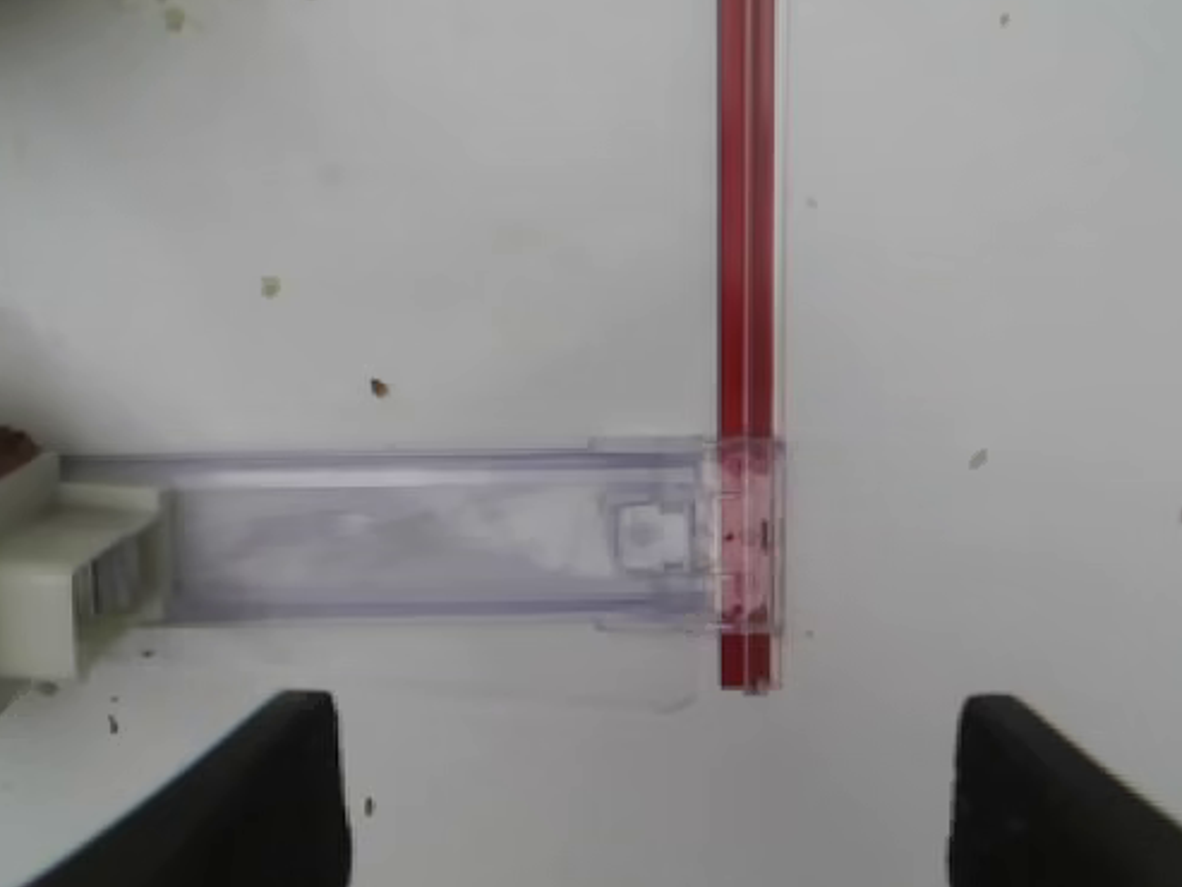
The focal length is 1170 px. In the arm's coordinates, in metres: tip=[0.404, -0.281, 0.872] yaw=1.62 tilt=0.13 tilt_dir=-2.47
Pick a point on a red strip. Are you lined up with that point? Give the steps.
Red strip: at (749, 365)
Spot straight below the gripper: (691, 483)
Error right in the picture ≈ 0.011 m
Error up in the picture ≈ 0.022 m
Picture right, in the arm's axes = (cos(yaw), sin(yaw)) = (cos(1.62), sin(1.62)) = (-0.049, 0.999)
Picture up, in the arm's axes = (-sin(yaw), cos(yaw)) = (-0.999, -0.049)
Move = error right × picture right + error up × picture up = 0.011 × (-0.049, 0.999) + 0.022 × (-0.999, -0.049) = (-0.023, 0.010) m
Target = tip + move = (0.404, -0.281) + (-0.023, 0.010) = (0.381, -0.271) m
Length of the move = √((-0.023)² + 0.010²) = 0.025 m
Lined up (within 0.02 m)? 0.025 ≥ 0.02, so no
